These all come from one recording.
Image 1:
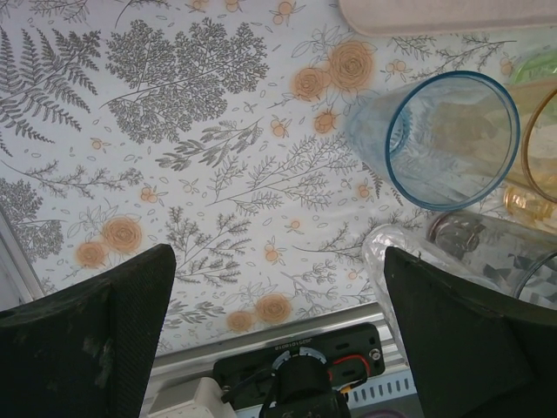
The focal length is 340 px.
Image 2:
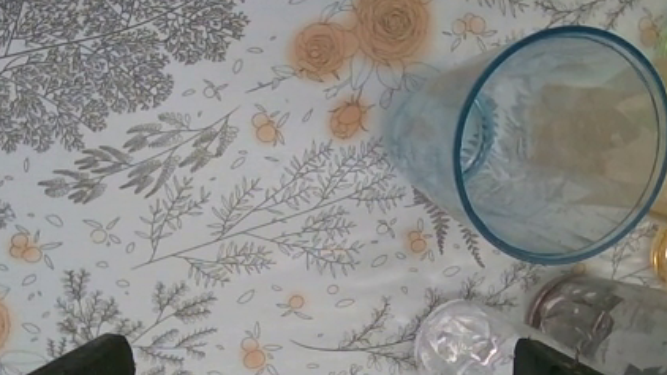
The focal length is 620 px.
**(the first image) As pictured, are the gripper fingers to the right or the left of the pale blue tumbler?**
Left.

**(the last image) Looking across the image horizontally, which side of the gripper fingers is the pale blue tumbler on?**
Right.

